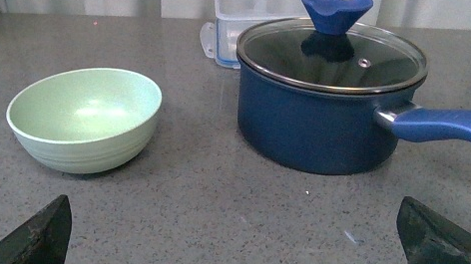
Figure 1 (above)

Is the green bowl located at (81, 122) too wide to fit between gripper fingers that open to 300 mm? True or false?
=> false
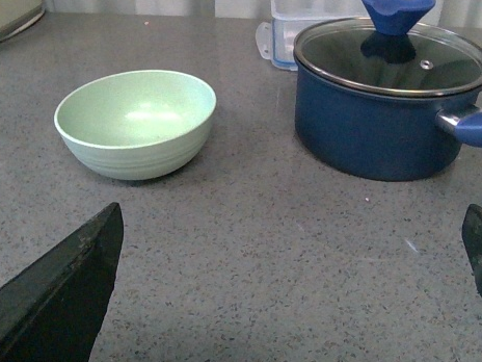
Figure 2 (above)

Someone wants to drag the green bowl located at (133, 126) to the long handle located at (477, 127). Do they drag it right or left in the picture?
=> right
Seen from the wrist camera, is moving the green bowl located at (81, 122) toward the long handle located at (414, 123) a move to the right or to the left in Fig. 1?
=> right
